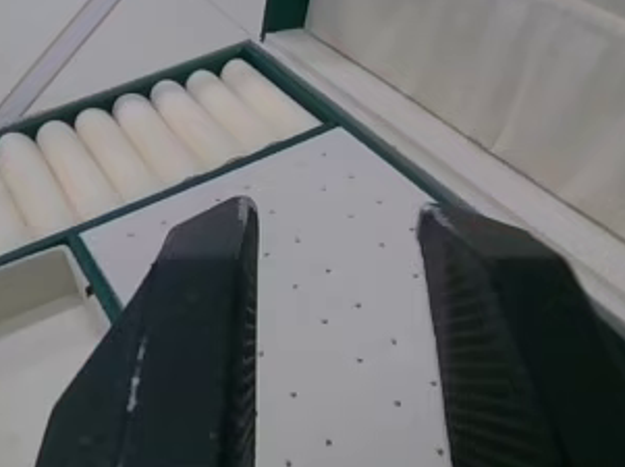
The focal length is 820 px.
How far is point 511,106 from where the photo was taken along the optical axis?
23.7 cm

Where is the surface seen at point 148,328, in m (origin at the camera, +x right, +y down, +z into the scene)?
(-0.014, 0.008, 0.070)

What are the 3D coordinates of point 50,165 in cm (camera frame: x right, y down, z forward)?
(-8.7, -2.3, 26.5)

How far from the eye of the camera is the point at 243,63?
0.973ft

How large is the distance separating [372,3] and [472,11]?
0.048 meters

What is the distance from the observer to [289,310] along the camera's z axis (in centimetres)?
20.5

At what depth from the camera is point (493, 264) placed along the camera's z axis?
79 millimetres

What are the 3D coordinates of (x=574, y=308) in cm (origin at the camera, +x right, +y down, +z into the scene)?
(2.3, 0.6, 7.3)

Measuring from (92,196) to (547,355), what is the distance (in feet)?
0.647

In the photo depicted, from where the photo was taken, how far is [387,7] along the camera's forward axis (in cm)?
27.3

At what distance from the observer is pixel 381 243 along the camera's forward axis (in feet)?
0.720

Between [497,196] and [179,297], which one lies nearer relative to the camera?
[179,297]

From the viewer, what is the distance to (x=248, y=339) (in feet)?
0.247

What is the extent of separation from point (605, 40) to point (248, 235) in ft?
0.505

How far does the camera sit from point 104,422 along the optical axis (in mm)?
64

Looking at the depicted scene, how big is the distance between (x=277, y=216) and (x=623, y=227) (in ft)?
0.303

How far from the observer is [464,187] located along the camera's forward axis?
0.771ft

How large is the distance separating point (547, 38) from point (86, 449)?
0.635ft
